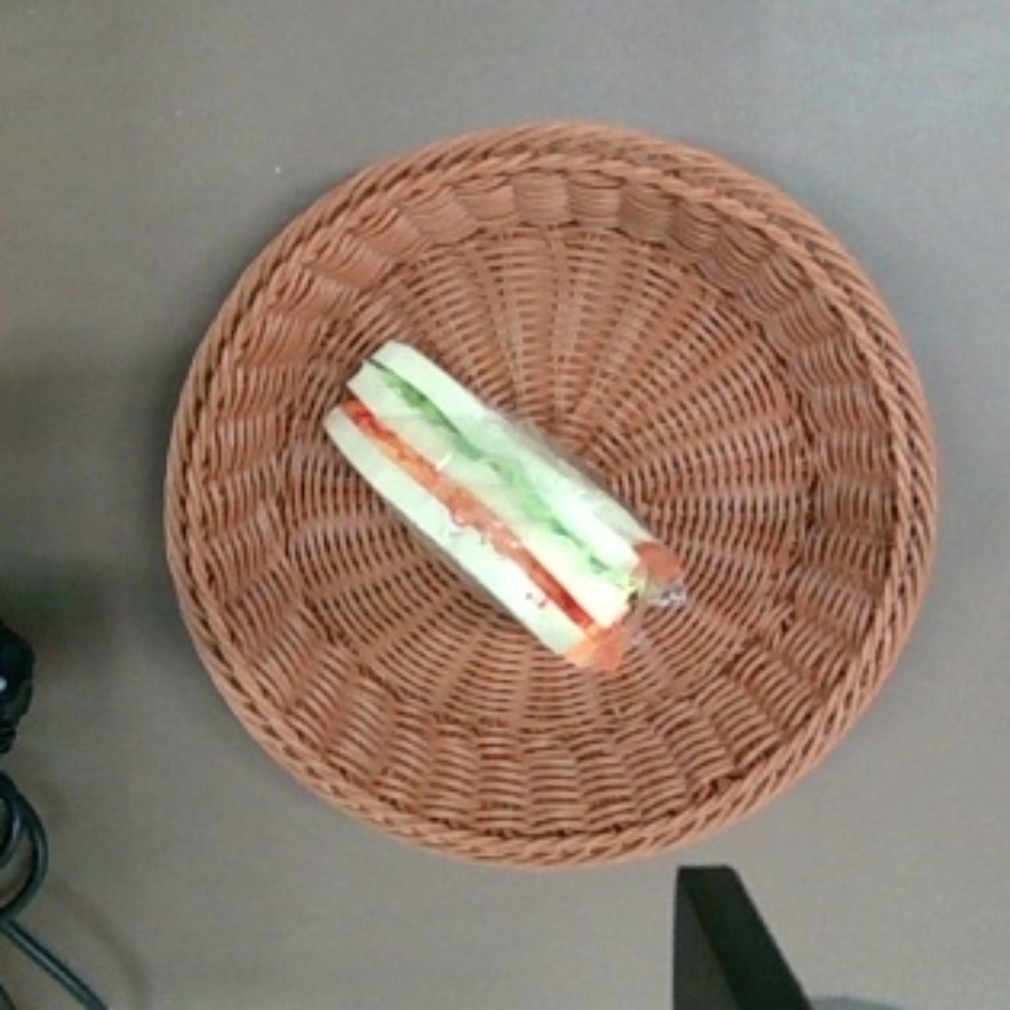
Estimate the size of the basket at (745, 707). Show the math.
True size ~ 29.2 cm
Edge pixels: (178, 590), (925, 403)
Size in pixels = sqrt((925 - 178)**2 + (590 - 403)**2) = 770 px
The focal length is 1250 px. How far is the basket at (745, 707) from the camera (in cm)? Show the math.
Depth = focal length * true size / size in pixels = 1250 * 29.2 / 770 = 47.4 cm
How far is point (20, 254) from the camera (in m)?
0.505
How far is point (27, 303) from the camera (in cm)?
50.9
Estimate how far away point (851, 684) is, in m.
0.487
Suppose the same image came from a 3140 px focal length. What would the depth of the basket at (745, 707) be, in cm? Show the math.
Depth = focal length * true size / size in pixels = 3140 * 29.2 / 770 = 119.1 cm
